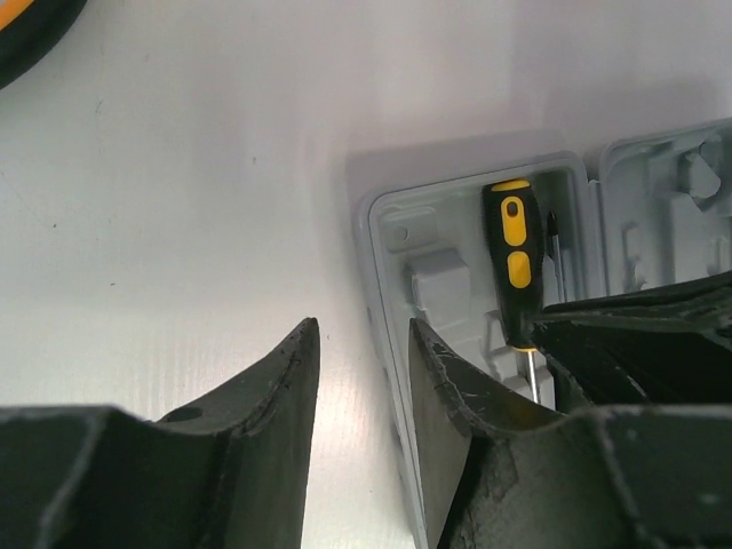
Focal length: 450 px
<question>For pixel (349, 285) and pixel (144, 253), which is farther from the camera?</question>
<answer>The farther one is pixel (349, 285).</answer>
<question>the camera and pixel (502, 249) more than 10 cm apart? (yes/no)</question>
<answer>yes</answer>
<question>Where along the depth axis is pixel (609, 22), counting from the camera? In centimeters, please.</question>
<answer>Its depth is about 23.8 cm.</answer>
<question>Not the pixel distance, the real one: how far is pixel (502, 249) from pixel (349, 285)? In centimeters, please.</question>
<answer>Looks like 7.4 cm.</answer>
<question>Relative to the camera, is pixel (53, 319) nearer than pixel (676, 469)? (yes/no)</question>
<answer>no</answer>
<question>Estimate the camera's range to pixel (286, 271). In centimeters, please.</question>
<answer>Roughly 19.8 cm from the viewpoint.</answer>
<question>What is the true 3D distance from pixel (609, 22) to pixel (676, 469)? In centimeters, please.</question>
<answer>Close to 27.8 cm.</answer>
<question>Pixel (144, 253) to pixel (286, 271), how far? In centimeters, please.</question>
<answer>About 5.8 cm apart.</answer>
